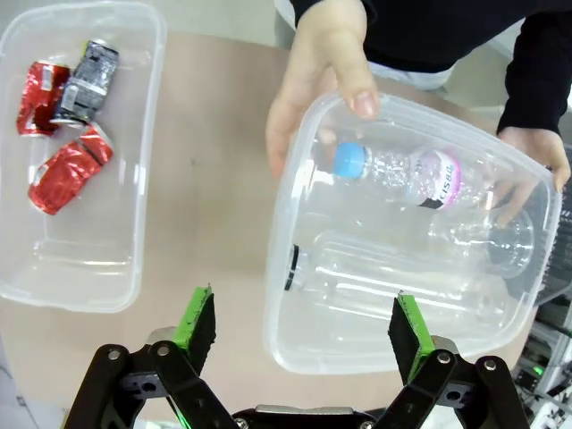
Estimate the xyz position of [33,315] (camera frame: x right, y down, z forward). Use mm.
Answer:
(-384, 147, 370)

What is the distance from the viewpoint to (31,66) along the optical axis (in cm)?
28.1

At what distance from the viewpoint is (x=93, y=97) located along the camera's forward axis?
13.26 inches

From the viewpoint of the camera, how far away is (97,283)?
39.2 centimetres

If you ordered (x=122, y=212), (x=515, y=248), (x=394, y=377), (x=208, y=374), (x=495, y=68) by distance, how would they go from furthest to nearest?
(x=495, y=68) > (x=394, y=377) > (x=208, y=374) > (x=122, y=212) > (x=515, y=248)

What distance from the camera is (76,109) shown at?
32.0cm

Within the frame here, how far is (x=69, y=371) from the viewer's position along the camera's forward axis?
39.6cm

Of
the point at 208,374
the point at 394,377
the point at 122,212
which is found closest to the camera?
the point at 122,212

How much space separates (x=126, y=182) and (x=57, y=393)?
390mm

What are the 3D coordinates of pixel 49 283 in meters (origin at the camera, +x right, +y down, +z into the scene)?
(-0.341, 0.093, 0.373)

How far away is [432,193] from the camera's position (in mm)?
281

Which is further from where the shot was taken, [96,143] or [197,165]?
[197,165]

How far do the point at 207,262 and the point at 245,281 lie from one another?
0.196 ft

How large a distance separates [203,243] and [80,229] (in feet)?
0.567

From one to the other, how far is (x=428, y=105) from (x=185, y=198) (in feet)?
1.317

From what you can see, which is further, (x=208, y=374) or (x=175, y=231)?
(x=208, y=374)

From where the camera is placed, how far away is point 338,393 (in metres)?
0.526

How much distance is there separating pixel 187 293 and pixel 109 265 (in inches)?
4.55

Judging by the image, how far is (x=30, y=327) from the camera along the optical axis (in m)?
0.370

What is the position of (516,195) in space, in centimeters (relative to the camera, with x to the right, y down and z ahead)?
(25.5, -2.7, 29.5)

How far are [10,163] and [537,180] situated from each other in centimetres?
66.4

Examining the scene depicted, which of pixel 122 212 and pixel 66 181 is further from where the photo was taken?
pixel 122 212

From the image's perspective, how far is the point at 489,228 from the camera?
12.39 inches
